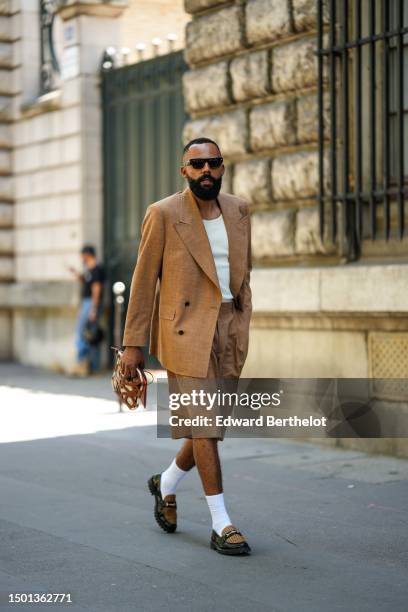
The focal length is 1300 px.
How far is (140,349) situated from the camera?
6434 millimetres

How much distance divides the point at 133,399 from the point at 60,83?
451 inches

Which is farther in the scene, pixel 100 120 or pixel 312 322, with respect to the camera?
pixel 100 120

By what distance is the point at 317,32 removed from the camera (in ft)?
32.3

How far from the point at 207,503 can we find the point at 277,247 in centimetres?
389

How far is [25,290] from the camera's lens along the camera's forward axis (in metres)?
17.8

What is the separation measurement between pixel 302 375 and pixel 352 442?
87cm

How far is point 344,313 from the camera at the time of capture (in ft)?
31.3

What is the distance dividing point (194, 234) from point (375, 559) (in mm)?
1770

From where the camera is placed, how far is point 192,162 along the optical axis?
6.31 m

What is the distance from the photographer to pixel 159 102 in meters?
15.4

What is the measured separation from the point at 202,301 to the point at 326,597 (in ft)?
5.40

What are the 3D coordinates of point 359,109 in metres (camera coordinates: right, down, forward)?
(1.15, -1.45, 9.56)

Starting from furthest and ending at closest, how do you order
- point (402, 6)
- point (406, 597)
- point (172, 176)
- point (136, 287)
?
point (172, 176) → point (402, 6) → point (136, 287) → point (406, 597)

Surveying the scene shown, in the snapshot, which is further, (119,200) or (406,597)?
(119,200)

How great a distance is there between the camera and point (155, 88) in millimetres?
15484

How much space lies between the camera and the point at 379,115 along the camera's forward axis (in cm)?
964

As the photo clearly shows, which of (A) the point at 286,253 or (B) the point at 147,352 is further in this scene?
(B) the point at 147,352

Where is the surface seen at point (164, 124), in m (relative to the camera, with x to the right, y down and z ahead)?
(-0.47, -2.15, 15.35)

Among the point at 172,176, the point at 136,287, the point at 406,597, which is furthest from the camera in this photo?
the point at 172,176

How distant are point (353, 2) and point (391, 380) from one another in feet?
9.33

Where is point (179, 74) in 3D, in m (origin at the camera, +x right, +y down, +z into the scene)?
(-0.28, -2.67, 14.97)

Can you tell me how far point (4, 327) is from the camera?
1869 centimetres
